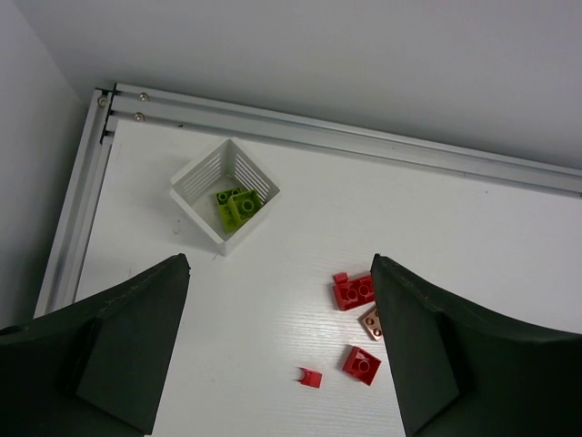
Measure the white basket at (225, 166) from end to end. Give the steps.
Physical size: about 8.7 cm
Edges: (197, 157), (255, 226)
Apparent size = sqrt((255 - 197)^2 + (226 - 157)^2) = 90 px
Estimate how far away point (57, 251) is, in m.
0.422
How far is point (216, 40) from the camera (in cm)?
40.6
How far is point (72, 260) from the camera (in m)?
0.417
